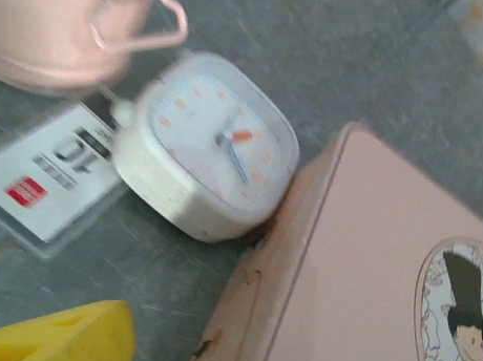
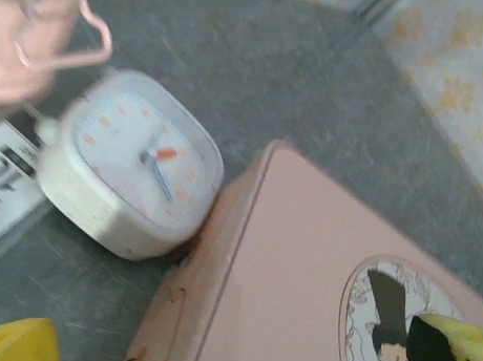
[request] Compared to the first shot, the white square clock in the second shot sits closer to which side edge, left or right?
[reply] left
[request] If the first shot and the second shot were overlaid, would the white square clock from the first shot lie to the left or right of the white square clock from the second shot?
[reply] right
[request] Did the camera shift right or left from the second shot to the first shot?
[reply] left
